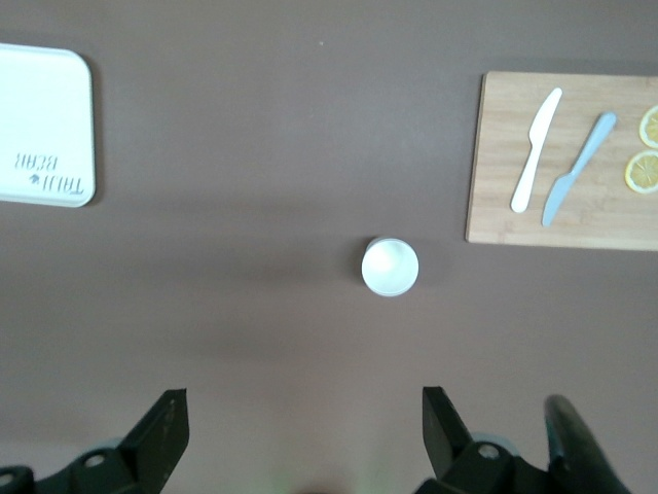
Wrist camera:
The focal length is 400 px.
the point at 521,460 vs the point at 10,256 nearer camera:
point at 521,460
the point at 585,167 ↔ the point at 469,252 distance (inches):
8
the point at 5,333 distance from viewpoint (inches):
26
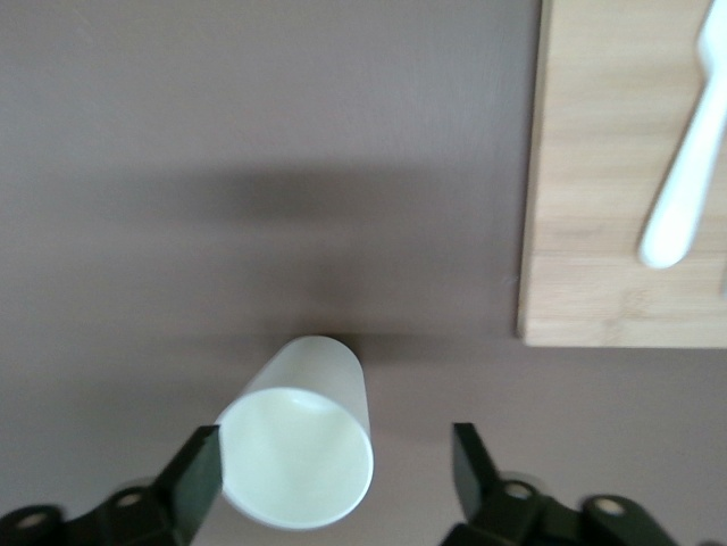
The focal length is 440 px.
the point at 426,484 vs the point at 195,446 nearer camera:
point at 195,446
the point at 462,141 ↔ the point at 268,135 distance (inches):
4
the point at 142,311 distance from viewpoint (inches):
11
